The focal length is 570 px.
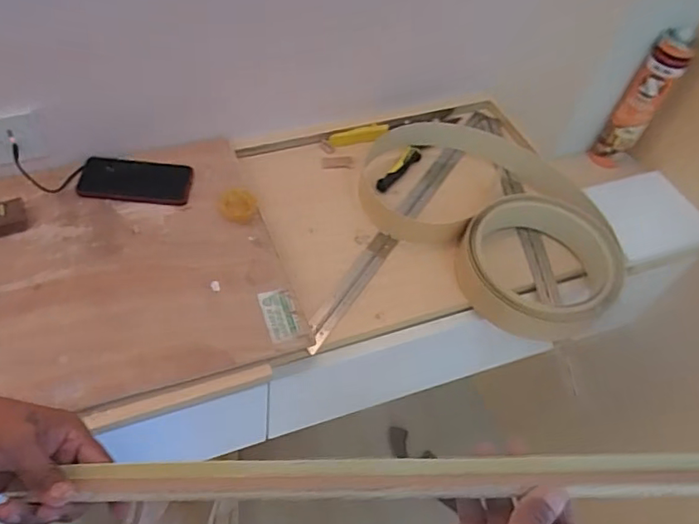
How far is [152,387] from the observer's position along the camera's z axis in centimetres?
62.0

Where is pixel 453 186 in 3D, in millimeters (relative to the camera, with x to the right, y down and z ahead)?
(160, -117, 917)

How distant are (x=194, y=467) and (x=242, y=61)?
1.700 feet

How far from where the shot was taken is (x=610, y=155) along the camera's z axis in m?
0.94

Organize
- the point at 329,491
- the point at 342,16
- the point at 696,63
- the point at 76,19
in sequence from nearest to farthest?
the point at 329,491 → the point at 76,19 → the point at 342,16 → the point at 696,63

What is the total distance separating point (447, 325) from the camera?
77.7cm

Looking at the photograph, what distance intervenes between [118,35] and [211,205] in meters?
0.25

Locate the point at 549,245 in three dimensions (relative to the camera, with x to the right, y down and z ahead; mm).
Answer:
(286, -21, 860)

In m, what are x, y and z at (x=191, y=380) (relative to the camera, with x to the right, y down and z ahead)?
(-0.184, 0.137, 0.632)

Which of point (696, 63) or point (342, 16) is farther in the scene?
point (696, 63)

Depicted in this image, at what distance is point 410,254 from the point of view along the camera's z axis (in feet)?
2.69

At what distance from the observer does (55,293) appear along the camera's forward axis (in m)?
0.67

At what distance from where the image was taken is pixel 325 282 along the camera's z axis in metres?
0.80

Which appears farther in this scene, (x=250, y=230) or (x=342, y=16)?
(x=250, y=230)

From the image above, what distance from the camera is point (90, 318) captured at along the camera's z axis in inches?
25.71

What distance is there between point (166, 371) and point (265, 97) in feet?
1.37

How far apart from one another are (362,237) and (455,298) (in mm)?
158

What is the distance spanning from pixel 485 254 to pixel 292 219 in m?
0.29

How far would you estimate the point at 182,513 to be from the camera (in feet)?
3.80

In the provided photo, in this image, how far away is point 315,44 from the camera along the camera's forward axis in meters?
0.72

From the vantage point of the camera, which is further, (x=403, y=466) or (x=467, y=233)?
(x=467, y=233)

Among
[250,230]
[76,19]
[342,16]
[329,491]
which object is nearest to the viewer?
[329,491]

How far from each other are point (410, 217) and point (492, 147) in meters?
0.19
